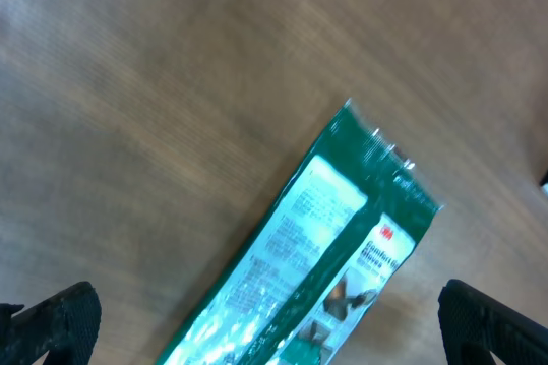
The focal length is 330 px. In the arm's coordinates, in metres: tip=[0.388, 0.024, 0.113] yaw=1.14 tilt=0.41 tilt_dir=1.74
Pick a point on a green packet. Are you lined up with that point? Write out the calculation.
Green packet: at (339, 232)
Going straight down, the gripper lands at: (203, 193)
Gap right in the image: about 0.092 m
Gap up in the image: about -0.033 m
Image right, in the arm's axes = (cos(yaw), sin(yaw)) = (cos(1.14), sin(1.14)) = (0.418, 0.909)
Image up, in the arm's axes = (-sin(yaw), cos(yaw)) = (-0.909, 0.418)
Move = gap right * image right + gap up * image up = 0.092 * (0.418, 0.909) + (-0.033) * (-0.909, 0.418) = (0.068, 0.070) m
Target = tip + move = (0.388, 0.024) + (0.068, 0.070) = (0.456, 0.094) m
Length of the move = sqrt(0.068^2 + 0.070^2) = 0.098 m
Lined up (within 0.02 m)? 0.098 >= 0.02, so no
